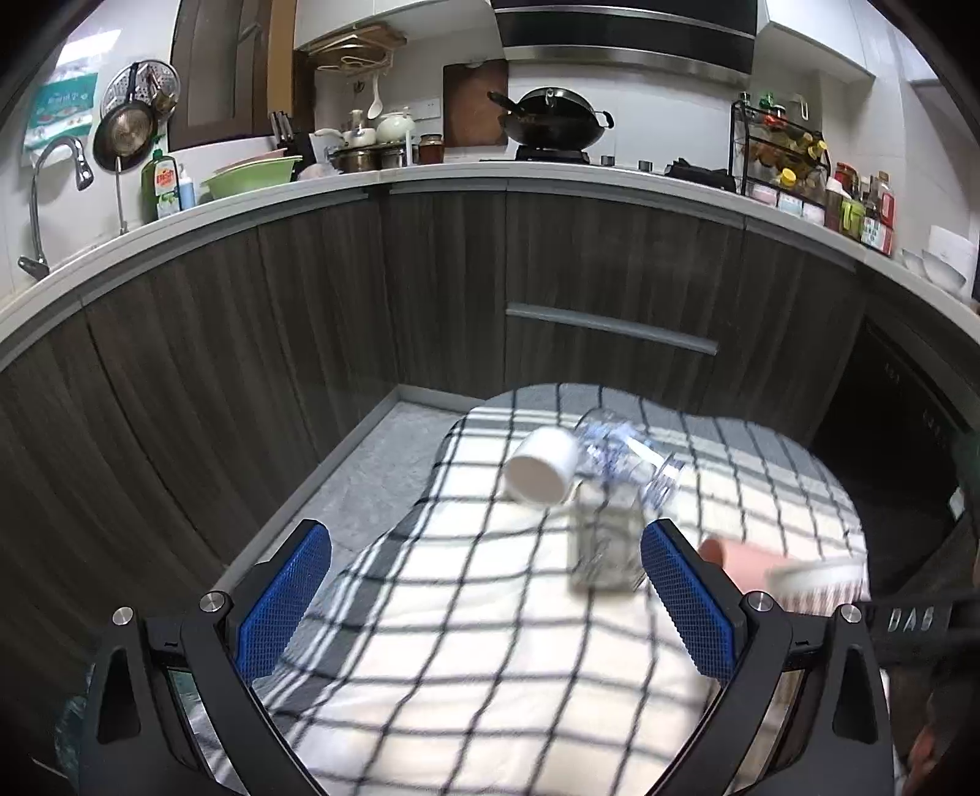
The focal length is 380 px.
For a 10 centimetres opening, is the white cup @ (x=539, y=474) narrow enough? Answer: yes
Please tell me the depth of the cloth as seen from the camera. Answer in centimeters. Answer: 24.7
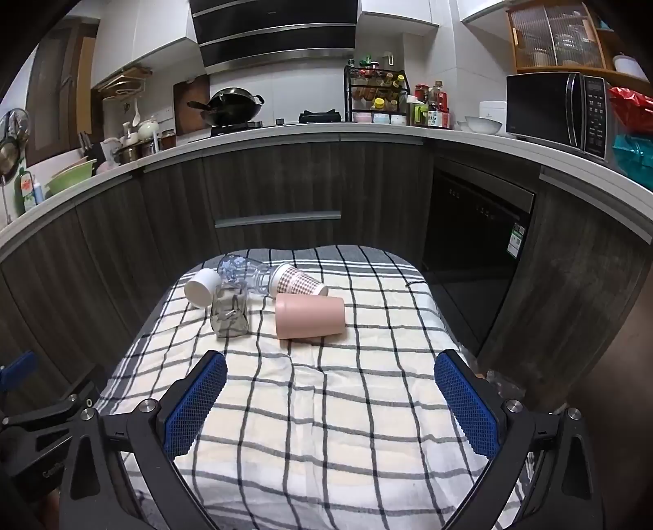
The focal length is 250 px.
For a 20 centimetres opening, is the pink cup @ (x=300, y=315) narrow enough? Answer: yes
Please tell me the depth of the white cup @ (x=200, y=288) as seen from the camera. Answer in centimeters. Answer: 44.0
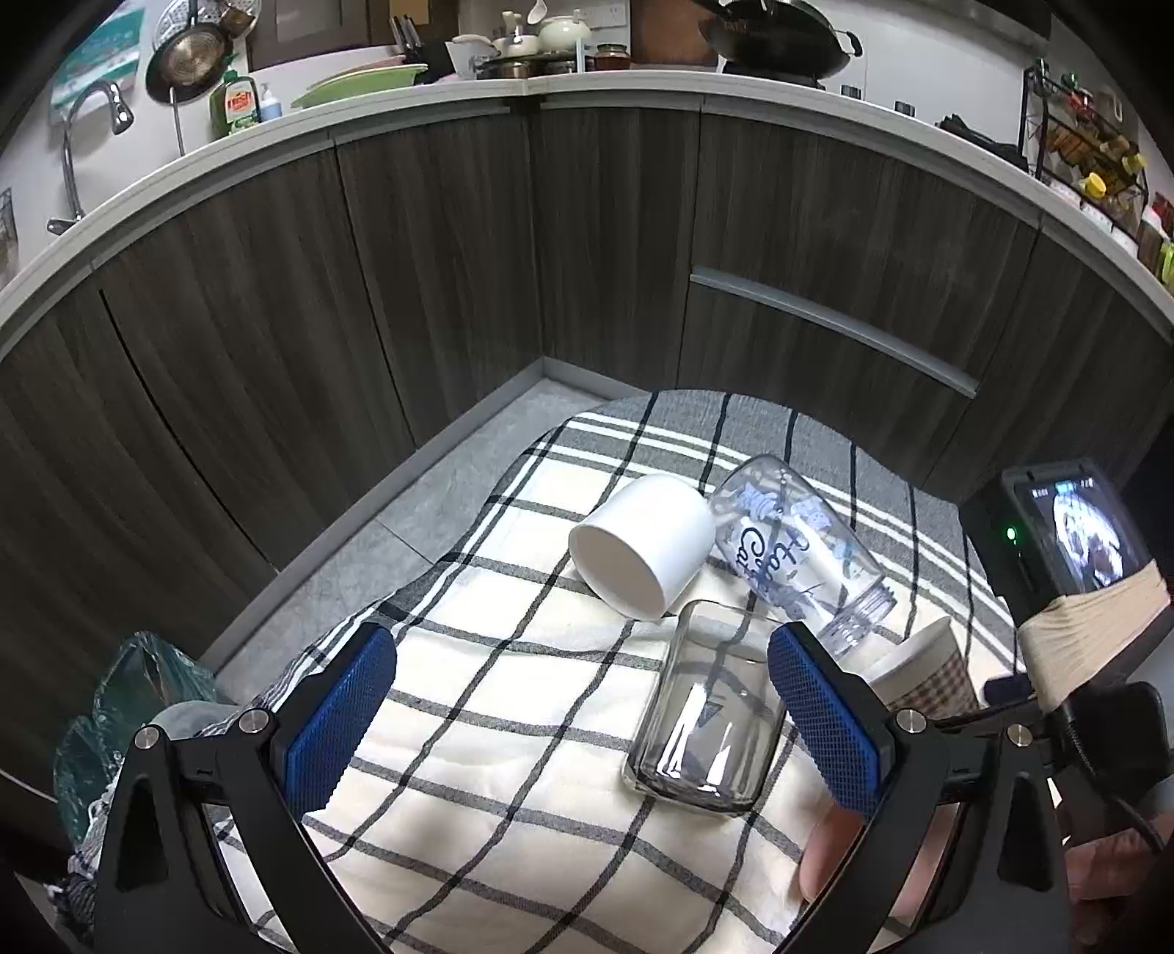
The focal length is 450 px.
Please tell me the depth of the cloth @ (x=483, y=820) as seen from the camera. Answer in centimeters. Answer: 18.3
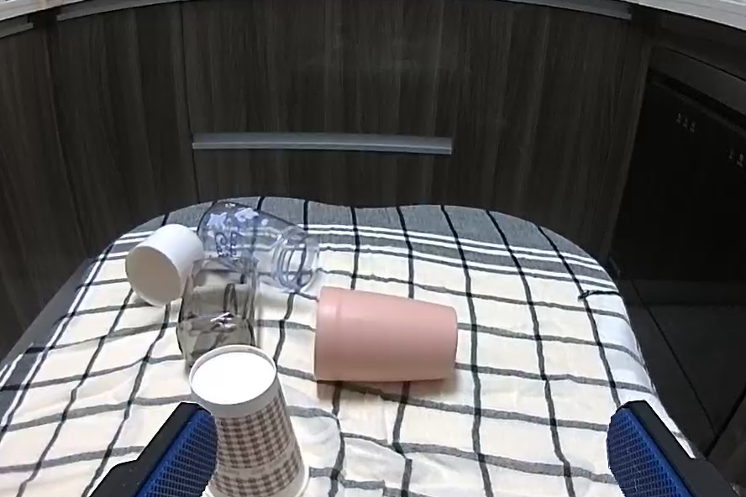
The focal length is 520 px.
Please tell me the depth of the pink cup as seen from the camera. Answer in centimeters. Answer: 37.3
